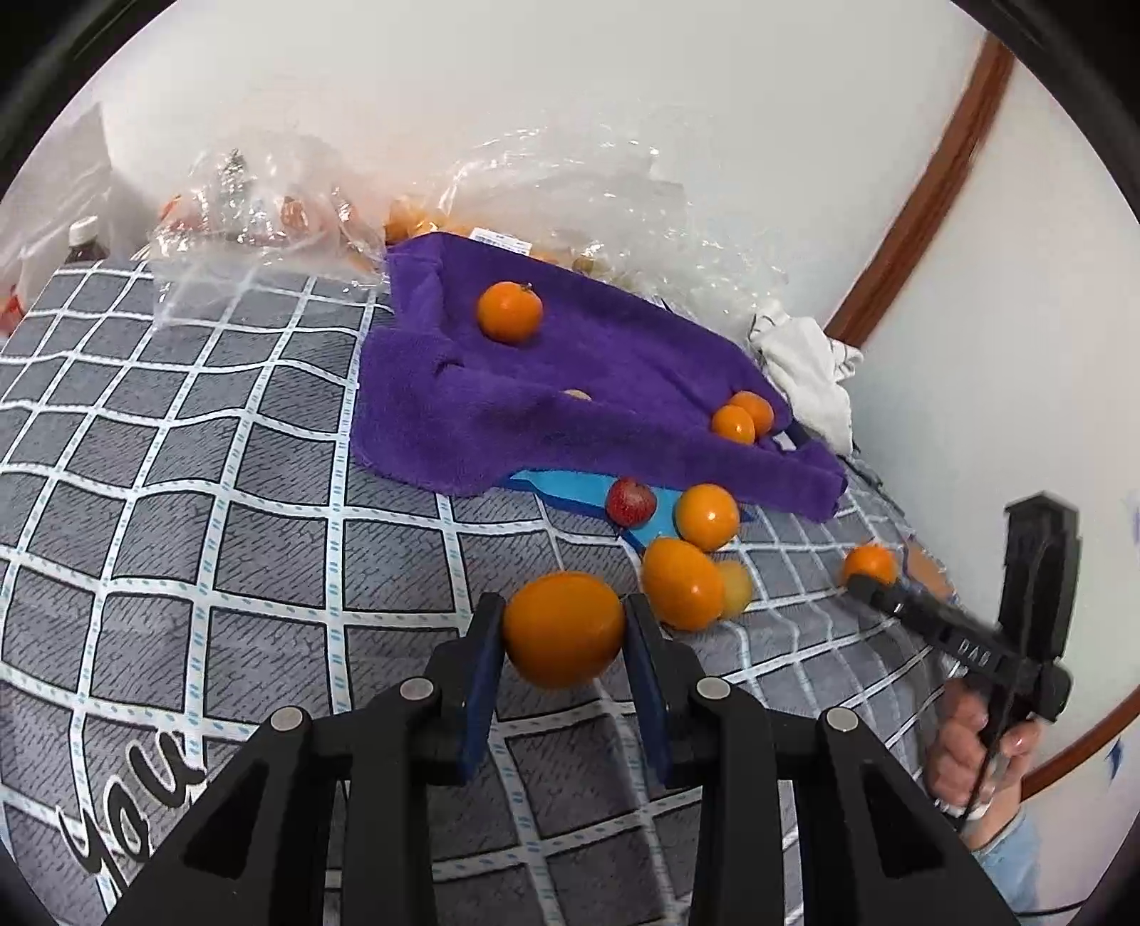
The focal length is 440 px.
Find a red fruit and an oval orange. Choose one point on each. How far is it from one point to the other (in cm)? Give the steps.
Red fruit: at (631, 503), depth ≈ 19.8 cm
Oval orange: at (706, 516), depth ≈ 20.9 cm
Offset across the image ≈ 4.0 cm
Depth offset = 20.9 − 19.8 = 1.1 cm
Straight-line distance = √(offset across the image² + depth offset²) = √(4.0² + 1.1²) = 4.1 cm
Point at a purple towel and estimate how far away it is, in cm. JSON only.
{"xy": [457, 409], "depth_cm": 15.9}
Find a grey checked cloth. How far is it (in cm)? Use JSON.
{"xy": [204, 564], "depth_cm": 10.1}
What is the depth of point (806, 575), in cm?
25.3
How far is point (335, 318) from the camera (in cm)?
21.0
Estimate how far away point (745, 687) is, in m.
0.169
